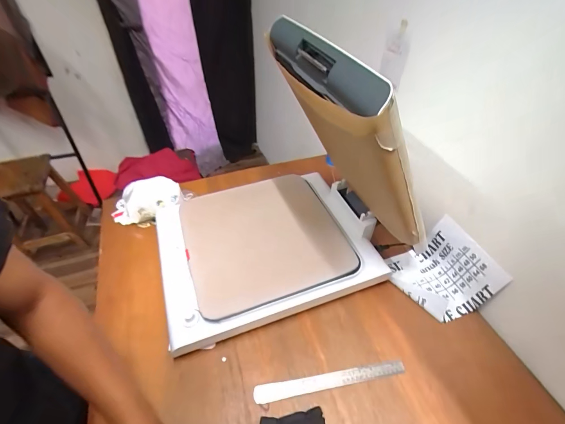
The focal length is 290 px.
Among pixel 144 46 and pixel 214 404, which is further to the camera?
pixel 144 46

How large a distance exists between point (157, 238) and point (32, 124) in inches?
64.11

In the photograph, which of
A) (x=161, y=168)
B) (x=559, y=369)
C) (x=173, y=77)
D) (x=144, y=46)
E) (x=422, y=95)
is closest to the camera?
(x=559, y=369)

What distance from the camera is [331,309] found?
73.5 centimetres

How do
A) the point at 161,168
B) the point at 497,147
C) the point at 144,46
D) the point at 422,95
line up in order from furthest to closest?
1. the point at 144,46
2. the point at 161,168
3. the point at 497,147
4. the point at 422,95

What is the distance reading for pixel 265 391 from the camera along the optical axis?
610 mm

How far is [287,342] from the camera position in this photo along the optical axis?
26.68 inches

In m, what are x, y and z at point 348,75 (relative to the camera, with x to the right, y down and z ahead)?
(0.104, -0.215, 0.462)

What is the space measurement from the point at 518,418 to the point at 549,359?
12.8 centimetres

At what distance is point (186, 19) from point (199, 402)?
6.391 feet

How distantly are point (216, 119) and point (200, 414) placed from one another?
217.0 centimetres

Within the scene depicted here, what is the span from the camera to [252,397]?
61.3 centimetres

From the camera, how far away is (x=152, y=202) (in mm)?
972

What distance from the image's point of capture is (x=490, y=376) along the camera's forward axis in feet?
2.033

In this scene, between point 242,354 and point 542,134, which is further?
point 542,134

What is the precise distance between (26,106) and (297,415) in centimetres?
201.5

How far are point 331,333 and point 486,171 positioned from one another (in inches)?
45.92

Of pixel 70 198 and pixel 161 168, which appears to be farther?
pixel 70 198

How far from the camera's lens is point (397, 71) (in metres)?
0.950

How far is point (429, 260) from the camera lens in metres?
0.849

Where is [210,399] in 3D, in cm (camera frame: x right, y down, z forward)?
(-15.2, 39.6, 61.5)

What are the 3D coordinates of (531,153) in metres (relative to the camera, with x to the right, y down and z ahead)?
(1.025, -0.241, 1.211)

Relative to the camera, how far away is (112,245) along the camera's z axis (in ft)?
2.941
